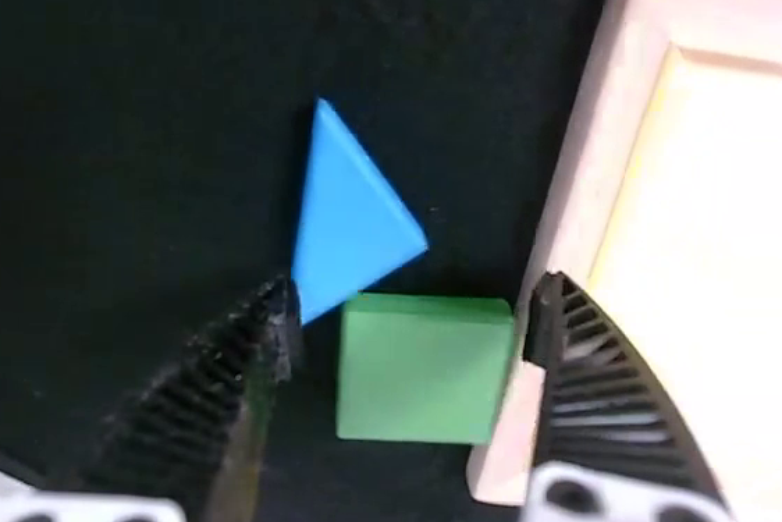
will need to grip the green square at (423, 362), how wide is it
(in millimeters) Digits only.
36
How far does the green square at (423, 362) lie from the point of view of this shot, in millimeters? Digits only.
135
